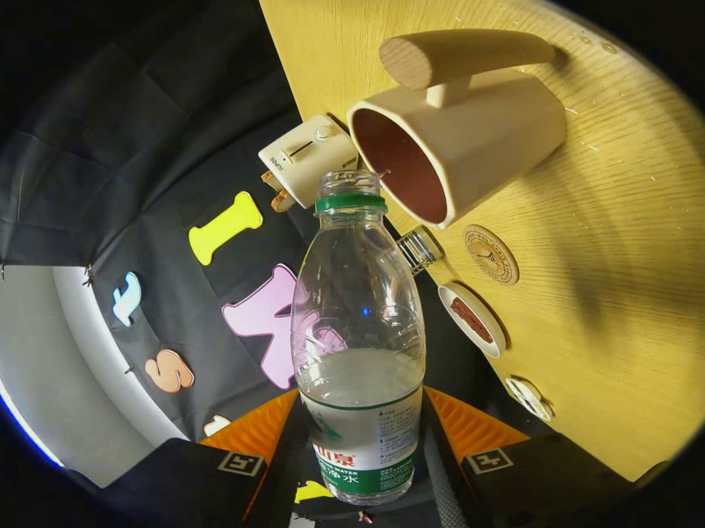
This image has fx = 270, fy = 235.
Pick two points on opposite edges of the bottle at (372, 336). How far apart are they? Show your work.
Real span ≈ 5.6 cm
Opposite edges: (291, 343), (424, 333)
Span in the image = √((424 − 291)² + (343 − 333)²) = 133 px
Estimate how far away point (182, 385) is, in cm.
80.1
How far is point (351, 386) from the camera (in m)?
0.097
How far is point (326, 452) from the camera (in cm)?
10.5
